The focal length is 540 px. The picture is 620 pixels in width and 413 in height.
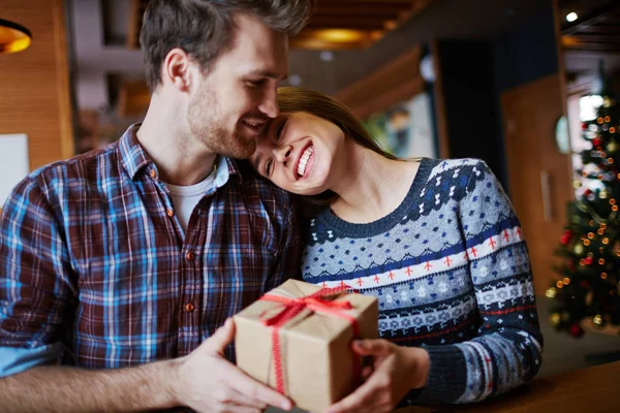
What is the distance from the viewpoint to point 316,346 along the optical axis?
852mm

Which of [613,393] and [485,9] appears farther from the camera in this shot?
[485,9]

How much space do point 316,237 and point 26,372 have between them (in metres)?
0.81

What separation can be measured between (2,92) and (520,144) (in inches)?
218

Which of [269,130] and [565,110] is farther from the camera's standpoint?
[565,110]

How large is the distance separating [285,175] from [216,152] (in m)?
0.19

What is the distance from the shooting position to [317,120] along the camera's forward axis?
146cm

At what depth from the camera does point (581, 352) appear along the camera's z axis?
3.61 meters

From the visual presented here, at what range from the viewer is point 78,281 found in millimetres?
1285

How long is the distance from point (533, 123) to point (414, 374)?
5.86 metres

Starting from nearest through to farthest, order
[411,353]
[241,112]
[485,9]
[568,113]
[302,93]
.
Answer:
[411,353] < [241,112] < [302,93] < [568,113] < [485,9]

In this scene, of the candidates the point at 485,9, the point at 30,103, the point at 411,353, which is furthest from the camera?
the point at 485,9

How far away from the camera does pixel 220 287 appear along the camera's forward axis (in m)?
1.37

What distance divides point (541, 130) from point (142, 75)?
5.19 meters

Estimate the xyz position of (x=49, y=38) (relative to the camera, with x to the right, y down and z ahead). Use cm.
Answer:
(-161, -104, 334)

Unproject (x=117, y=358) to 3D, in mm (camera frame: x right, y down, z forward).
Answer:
(-463, 366, 1301)

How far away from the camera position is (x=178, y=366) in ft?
3.61

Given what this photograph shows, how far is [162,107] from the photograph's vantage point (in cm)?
140

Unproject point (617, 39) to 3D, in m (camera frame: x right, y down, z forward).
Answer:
(2.43, -1.32, 4.28)

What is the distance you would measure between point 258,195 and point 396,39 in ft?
19.0

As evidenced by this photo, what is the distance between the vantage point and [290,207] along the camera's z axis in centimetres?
156

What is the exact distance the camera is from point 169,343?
1329mm

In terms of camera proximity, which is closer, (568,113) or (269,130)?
(269,130)
